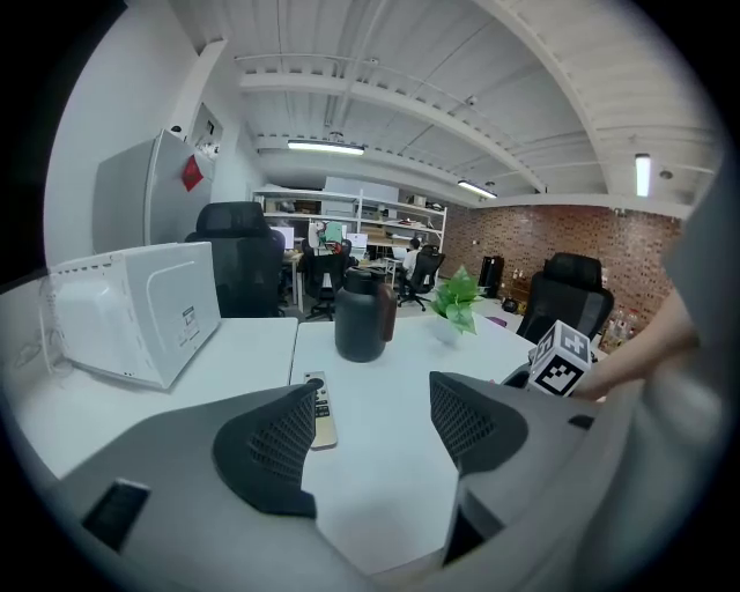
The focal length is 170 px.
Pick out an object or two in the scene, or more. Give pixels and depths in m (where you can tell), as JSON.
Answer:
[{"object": "remote control", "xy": [322, 413], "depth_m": 0.244}, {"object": "brick wall", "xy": [544, 237]}]

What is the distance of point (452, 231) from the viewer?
5238 millimetres

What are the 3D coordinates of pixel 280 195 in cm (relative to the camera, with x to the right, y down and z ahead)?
(-163.6, -174.4, 266.3)

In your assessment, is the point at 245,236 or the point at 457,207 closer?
the point at 245,236

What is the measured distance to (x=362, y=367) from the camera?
1.282ft

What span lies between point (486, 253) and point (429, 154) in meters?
2.98

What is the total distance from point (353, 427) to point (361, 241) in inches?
99.98

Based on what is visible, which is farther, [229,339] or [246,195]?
[246,195]

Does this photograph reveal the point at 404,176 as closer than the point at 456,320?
No

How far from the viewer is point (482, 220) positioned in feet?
14.02

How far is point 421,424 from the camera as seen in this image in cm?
25.1

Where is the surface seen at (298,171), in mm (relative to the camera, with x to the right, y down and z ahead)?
(-1474, -2456, 2938)

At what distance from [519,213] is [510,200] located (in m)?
0.41

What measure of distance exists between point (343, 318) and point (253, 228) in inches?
28.98

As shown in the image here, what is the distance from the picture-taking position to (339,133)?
1.78 m

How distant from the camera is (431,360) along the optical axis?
0.43 meters

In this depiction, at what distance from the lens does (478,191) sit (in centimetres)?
318.2

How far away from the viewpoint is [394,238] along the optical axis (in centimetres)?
326.0
